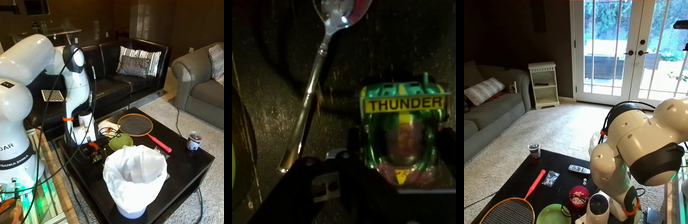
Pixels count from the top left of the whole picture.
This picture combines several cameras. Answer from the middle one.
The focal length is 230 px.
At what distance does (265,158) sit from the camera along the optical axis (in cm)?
20.4

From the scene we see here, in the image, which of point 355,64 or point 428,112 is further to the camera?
point 355,64

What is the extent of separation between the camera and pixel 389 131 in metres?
0.142

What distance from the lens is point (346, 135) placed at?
187 mm

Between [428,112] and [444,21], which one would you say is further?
[444,21]

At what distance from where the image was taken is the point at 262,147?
20.2 centimetres

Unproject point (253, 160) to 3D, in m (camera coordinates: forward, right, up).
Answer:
(0.206, -0.079, -0.043)

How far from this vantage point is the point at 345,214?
0.207 metres

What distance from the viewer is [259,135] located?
7.83 inches

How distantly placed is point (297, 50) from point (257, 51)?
32 millimetres

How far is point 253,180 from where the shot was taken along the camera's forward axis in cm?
21.1

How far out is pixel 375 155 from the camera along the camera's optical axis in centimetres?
15.0

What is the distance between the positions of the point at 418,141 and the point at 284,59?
0.117 metres

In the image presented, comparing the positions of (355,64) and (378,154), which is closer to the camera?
(378,154)

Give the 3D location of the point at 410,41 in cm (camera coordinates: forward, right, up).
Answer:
(16.3, 4.8, 5.2)

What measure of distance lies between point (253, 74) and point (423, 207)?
0.159 metres

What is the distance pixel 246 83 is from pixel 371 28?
4.24 inches

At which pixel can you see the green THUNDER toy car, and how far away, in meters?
[403,130], 0.139 meters
